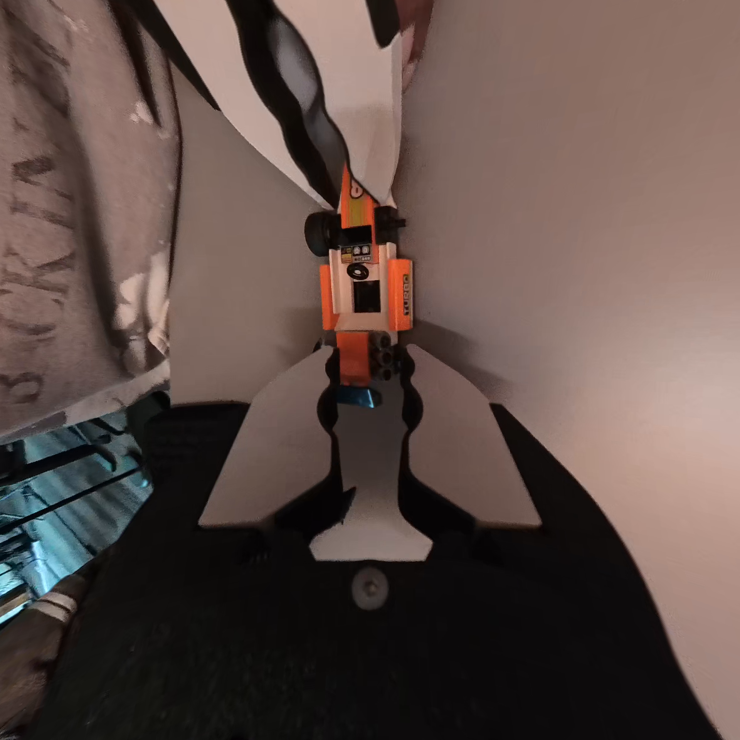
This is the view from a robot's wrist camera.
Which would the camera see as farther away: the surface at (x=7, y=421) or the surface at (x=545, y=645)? the surface at (x=7, y=421)
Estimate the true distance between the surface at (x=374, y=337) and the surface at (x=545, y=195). about 8.9 centimeters
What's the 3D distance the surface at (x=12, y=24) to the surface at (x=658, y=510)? about 36.1 centimeters
